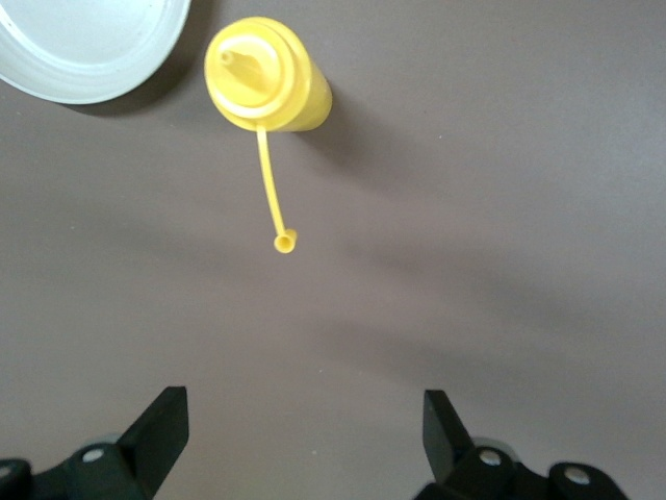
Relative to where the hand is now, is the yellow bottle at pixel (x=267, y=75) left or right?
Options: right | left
left

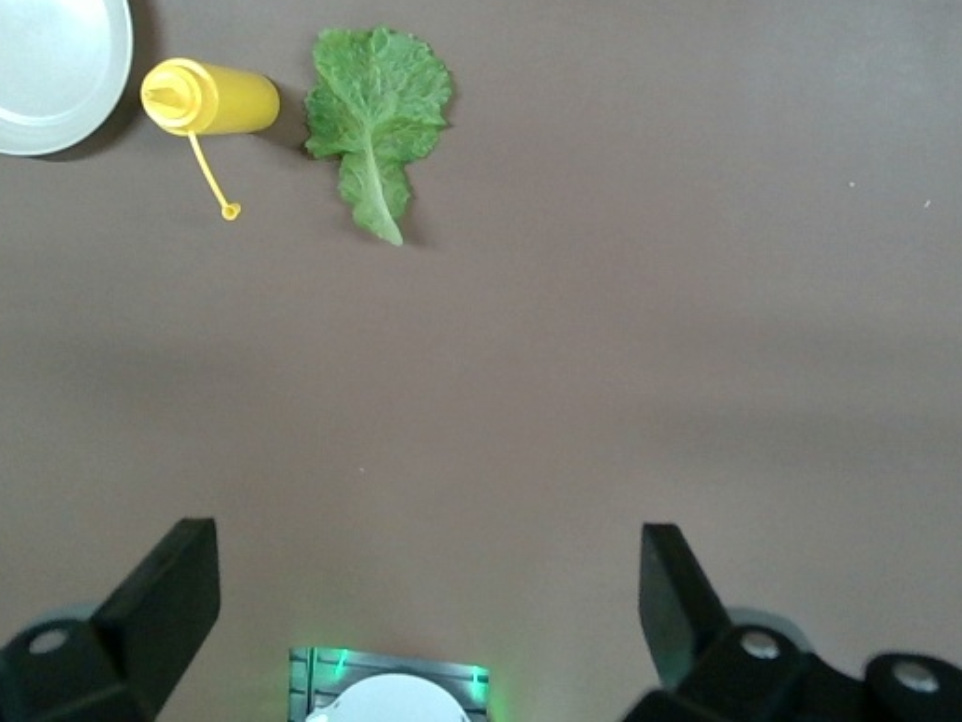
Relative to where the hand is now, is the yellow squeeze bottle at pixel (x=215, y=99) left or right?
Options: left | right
left

